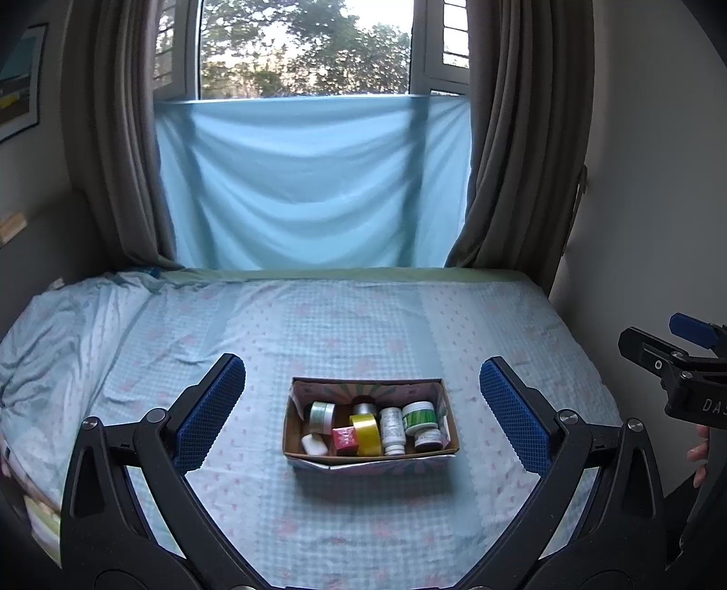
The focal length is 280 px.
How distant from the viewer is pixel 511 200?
0.86 metres

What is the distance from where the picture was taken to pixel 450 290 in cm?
91.6

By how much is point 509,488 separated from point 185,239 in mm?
1513

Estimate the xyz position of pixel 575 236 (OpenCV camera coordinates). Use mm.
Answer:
(851, -163, 881)

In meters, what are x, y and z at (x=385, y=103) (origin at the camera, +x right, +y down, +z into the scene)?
(0.078, -0.633, 0.875)

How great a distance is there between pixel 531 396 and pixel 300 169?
1.07 metres

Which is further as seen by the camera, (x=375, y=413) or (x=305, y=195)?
(x=305, y=195)

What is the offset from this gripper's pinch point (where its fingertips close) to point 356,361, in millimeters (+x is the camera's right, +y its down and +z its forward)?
(-17, 180, 561)

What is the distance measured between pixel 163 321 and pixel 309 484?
69.2cm

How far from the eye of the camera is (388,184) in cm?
106.1

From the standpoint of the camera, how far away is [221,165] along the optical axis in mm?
959

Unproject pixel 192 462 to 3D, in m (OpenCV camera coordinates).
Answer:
(-0.057, 0.062, 0.064)

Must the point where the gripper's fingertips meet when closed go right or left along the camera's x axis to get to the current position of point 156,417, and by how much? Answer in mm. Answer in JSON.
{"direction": "left", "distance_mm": 67}

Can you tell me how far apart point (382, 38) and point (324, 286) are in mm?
952

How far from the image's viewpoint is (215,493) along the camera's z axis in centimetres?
37.3

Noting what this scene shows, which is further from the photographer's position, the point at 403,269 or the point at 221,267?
the point at 221,267

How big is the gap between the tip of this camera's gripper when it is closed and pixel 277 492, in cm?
50.1

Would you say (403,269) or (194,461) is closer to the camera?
(194,461)

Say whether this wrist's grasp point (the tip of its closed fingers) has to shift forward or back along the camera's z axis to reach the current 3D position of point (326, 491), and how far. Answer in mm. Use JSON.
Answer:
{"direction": "forward", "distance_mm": 286}

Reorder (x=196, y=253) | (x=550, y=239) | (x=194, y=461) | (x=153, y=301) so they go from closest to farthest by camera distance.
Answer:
(x=194, y=461) < (x=153, y=301) < (x=550, y=239) < (x=196, y=253)

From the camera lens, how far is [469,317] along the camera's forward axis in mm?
817

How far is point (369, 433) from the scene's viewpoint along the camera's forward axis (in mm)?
451

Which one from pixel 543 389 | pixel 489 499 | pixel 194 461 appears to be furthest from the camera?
pixel 543 389

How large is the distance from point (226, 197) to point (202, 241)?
26.8 cm

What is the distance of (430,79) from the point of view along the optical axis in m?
0.83

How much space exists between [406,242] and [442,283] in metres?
0.34

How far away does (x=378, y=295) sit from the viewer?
892mm
